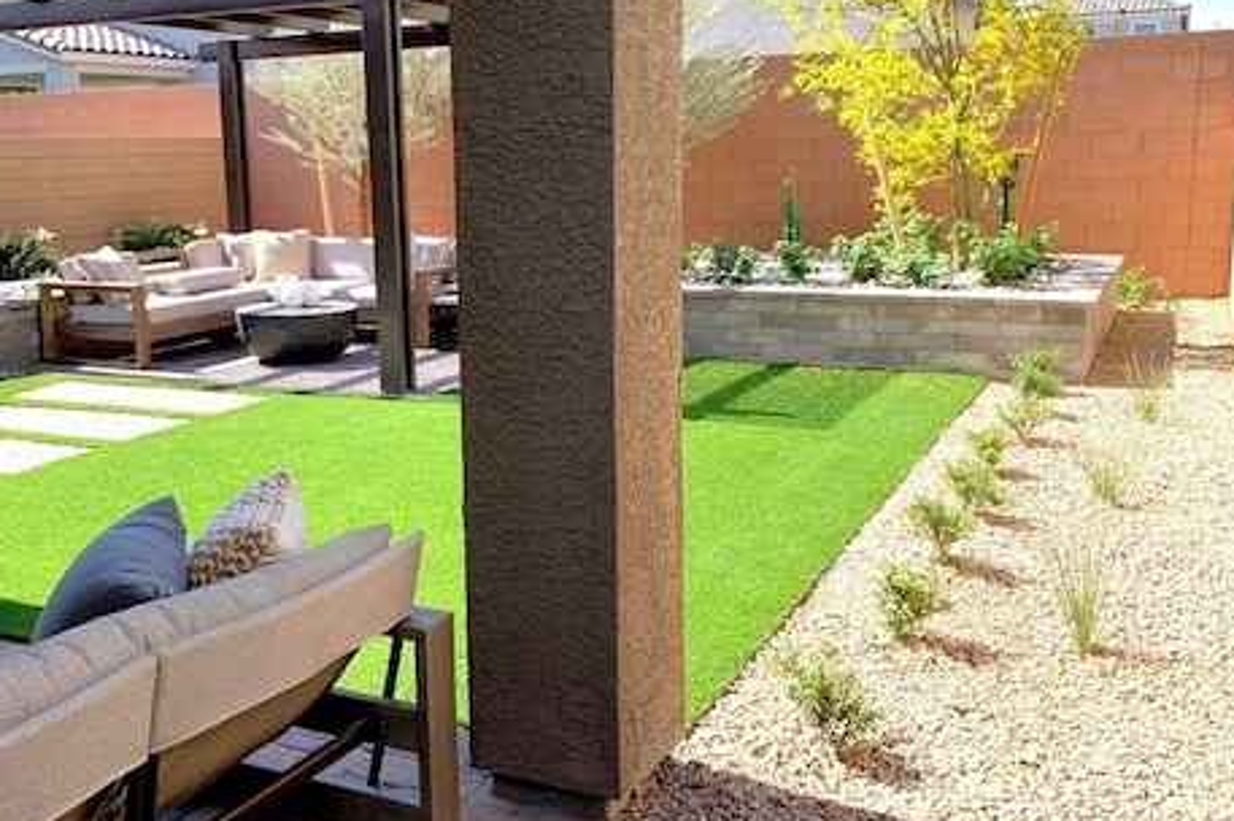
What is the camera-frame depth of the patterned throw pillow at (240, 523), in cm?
306.8
